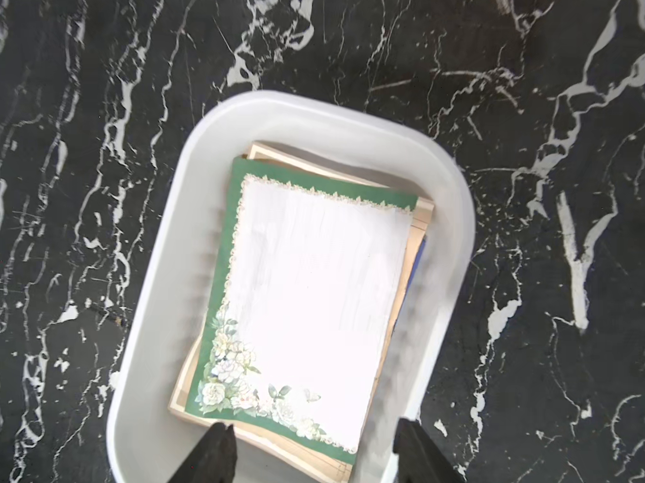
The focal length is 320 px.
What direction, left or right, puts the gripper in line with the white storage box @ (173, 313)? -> left
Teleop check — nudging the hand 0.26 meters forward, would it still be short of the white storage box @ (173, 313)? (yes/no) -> No.
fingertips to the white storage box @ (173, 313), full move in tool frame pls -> Left 0.093 meters / down 0.037 meters / forward 0.107 meters.
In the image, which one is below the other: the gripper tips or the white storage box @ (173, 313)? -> The gripper tips.
